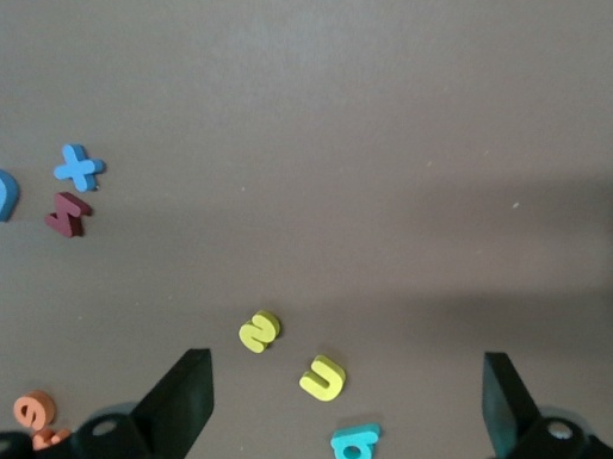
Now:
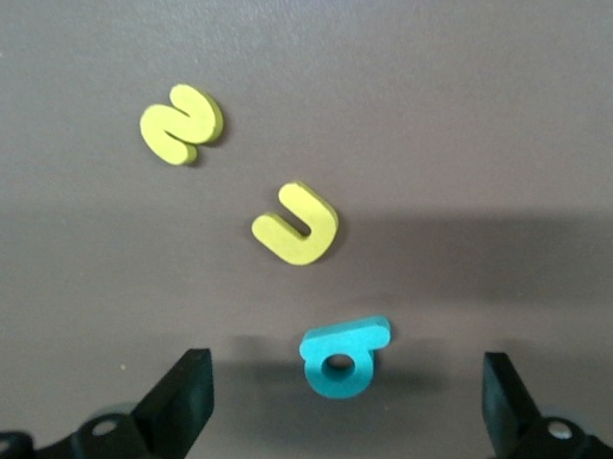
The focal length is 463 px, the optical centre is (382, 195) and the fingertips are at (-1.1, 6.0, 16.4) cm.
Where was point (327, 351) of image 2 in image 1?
[345, 444]
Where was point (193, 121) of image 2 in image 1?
[264, 331]
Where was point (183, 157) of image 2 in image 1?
[261, 349]
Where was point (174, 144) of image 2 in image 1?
[256, 343]
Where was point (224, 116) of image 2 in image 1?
[280, 323]
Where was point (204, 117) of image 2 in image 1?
[270, 330]
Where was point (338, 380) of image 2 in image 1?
out of view
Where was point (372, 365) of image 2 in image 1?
[370, 452]
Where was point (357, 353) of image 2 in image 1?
[361, 446]
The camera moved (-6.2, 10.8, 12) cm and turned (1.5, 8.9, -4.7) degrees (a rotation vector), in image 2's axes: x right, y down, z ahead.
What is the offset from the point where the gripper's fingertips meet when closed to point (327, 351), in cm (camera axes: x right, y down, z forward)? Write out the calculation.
In image 1: (345, 444)
Lens distortion: small
With the camera's turn undone = (345, 444) rotated by (-1.5, -8.9, 4.7) degrees = (248, 460)
Shift in y = 460 − 351 = 109 px
Pixels from centre = 460 − 195 = 265 px
Depth = (focal length × move down − pixels from centre × move ahead) ÷ shift = (463 × 10.8 − 265 × 12) ÷ 109 = (5000.4 − 3180) ÷ 109 = 1820.4 ÷ 109 = 16.7 cm
Right of the camera = (x − centre x) × depth ÷ focal length = (327 − 382) × 16.7 ÷ 463 = -2.0 cm
Down from the camera = (y − centre y) × depth ÷ focal length = (351 − 195) × 16.7 ÷ 463 = 5.6 cm
Offset = (right, down, depth) − fingertips = (-2.0, 5.6, 16.7) − (-1.1, 6.0, 16.4) = (-0.9, -0.4, 0.3) cm
Between the fingers? yes
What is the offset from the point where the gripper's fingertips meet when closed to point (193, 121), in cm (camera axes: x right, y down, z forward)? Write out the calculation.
In image 1: (264, 331)
Lens distortion: small
With the camera's turn undone = (264, 331) rotated by (-1.5, -8.9, 4.7) degrees = (170, 338)
Shift in y = 338 − 121 = 217 px
Pixels from centre = 338 − 195 = 143 px
Depth = (focal length × move down − pixels from centre × move ahead) ÷ shift = (463 × 10.8 − 143 × 12) ÷ 217 = (5000.4 − 1716) ÷ 217 = 3284.4 ÷ 217 = 15.1 cm
Right of the camera = (x − centre x) × depth ÷ focal length = (193 − 382) × 15.1 ÷ 463 = -6.2 cm
Down from the camera = (y − centre y) × depth ÷ focal length = (121 − 195) × 15.1 ÷ 463 = -2.4 cm
Offset = (right, down, depth) − fingertips = (-6.2, -2.4, 15.1) − (-1.1, 6.0, 16.4) = (-5.1, -8.4, -1.3) cm
Between the fingers? no
